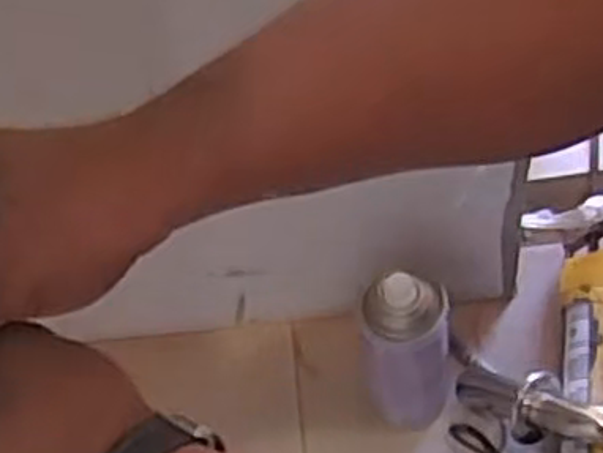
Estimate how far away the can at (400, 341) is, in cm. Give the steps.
Edges: (403, 271), (408, 430)
Actual size ≈ 11.8 cm
Apparent size = √((408 − 403)² + (430 − 271)²) = 159 px
Focal length ≈ 1080 px
Depth = focal length × actual size ÷ apparent size = 1080 × 11.8 ÷ 159 = 80.2 cm
